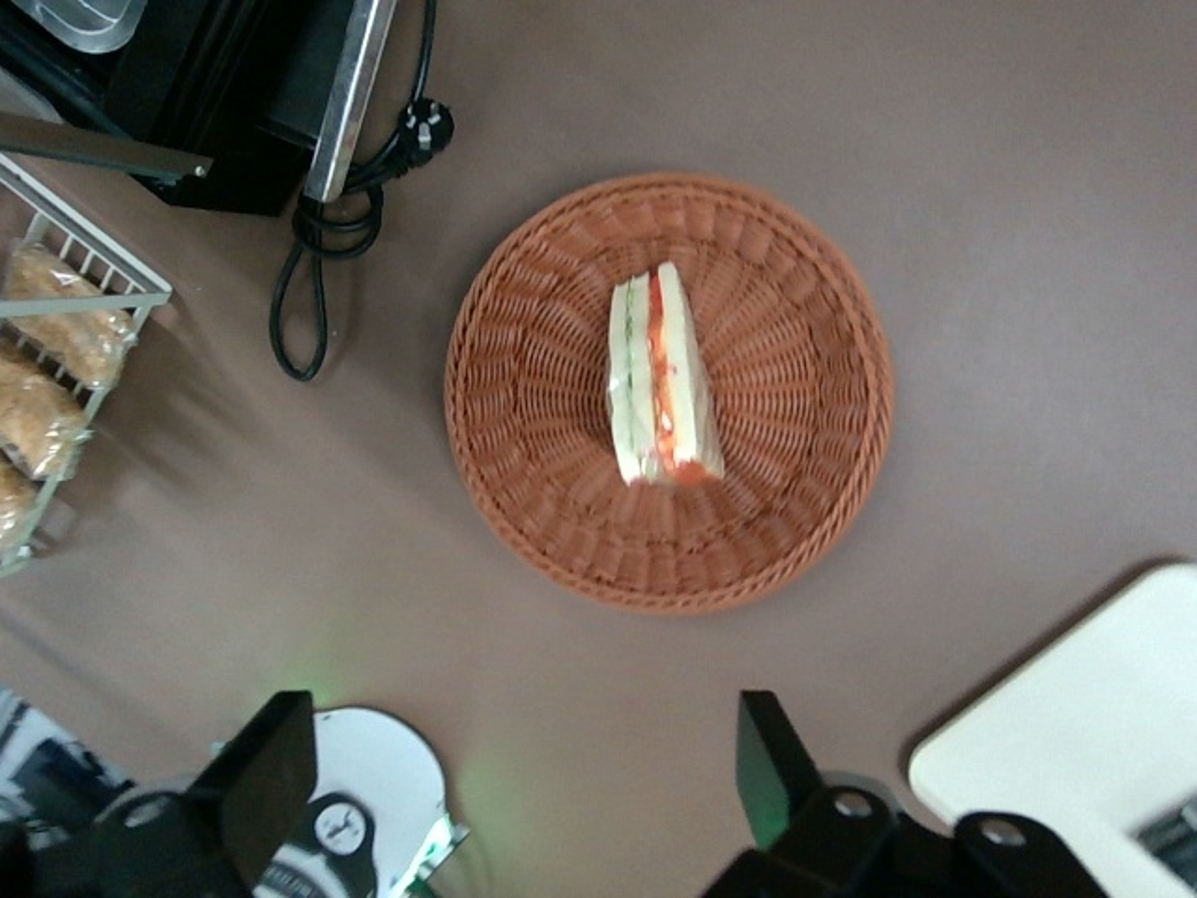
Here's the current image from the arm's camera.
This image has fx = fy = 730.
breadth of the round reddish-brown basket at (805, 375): 29.4 centimeters
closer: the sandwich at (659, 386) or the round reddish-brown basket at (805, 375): The sandwich
